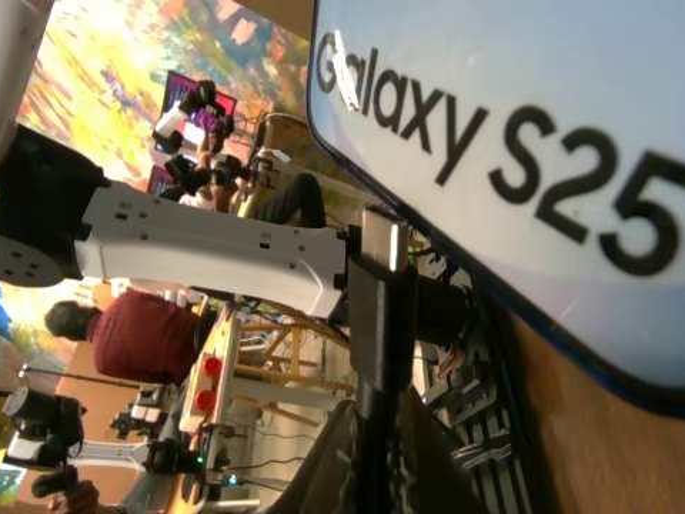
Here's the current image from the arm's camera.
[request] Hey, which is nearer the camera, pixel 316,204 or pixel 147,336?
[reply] pixel 316,204
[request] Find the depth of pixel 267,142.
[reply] 2.3 meters
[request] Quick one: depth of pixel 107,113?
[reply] 2.4 meters
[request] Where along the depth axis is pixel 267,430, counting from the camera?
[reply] 3.0 meters
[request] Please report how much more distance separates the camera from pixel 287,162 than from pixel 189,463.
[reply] 0.9 meters
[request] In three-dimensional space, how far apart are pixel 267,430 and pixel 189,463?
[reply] 1.8 meters
